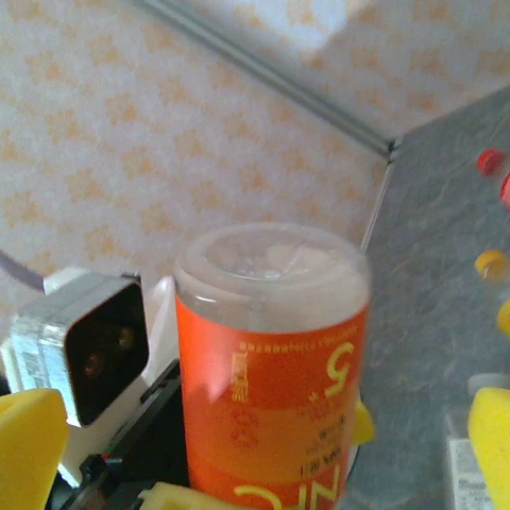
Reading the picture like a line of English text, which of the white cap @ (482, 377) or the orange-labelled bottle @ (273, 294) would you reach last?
the white cap
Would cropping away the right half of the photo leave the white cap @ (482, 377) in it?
no
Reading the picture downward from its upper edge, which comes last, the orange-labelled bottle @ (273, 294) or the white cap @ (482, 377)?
the white cap
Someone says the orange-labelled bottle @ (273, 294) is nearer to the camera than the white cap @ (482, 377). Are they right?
yes
